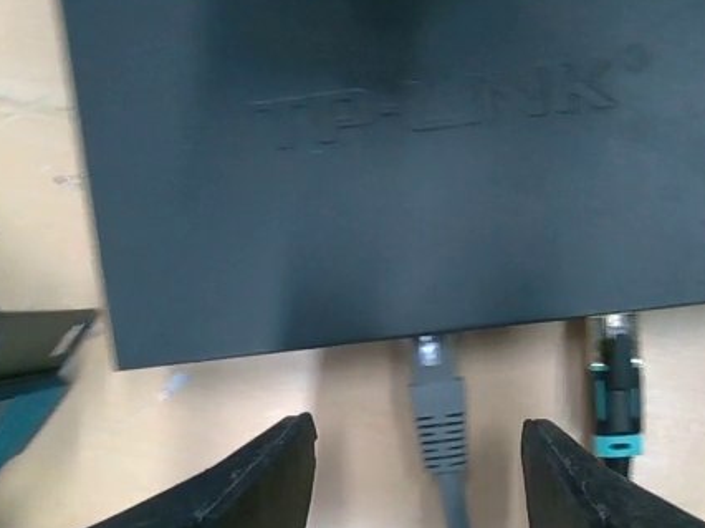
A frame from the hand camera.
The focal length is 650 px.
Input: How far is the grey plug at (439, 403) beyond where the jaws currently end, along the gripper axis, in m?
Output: 0.006
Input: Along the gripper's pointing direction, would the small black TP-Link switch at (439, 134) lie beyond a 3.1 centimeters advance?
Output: yes
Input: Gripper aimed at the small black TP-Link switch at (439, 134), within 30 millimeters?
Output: no
